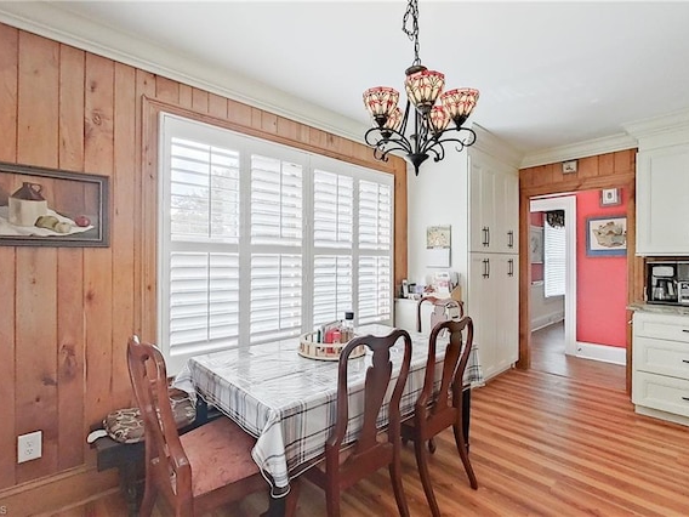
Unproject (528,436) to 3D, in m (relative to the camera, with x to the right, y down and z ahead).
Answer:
(1.37, 1.33, 2.81)

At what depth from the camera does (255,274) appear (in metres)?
2.76

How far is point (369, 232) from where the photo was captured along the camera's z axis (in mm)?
3702

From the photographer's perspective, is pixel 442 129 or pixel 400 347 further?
pixel 400 347

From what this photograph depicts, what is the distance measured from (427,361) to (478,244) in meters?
2.15

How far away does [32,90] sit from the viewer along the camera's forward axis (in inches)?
75.8

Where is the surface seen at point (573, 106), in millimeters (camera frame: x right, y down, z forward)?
(1865, -1242, 3061)

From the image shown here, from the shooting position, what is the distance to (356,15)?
1.93 m

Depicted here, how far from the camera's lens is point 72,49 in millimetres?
2038

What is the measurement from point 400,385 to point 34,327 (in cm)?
190

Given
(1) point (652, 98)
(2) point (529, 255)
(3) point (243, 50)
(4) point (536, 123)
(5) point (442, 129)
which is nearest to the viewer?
(5) point (442, 129)

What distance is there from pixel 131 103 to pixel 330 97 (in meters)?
1.42

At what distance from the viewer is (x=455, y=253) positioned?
3791mm

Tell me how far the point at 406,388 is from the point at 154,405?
1.29m

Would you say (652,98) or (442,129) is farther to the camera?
(652,98)

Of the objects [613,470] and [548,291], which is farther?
[548,291]

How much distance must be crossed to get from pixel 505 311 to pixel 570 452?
72.8 inches

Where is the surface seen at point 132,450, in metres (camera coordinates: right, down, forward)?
(-1.09, 0.99, 1.92)

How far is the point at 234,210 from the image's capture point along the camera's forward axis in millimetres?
2642

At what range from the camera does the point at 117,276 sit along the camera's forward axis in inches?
86.3

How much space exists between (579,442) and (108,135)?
3722 mm

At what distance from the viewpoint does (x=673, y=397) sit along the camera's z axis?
120 inches

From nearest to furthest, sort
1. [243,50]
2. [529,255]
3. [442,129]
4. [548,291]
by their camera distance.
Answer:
[442,129]
[243,50]
[529,255]
[548,291]
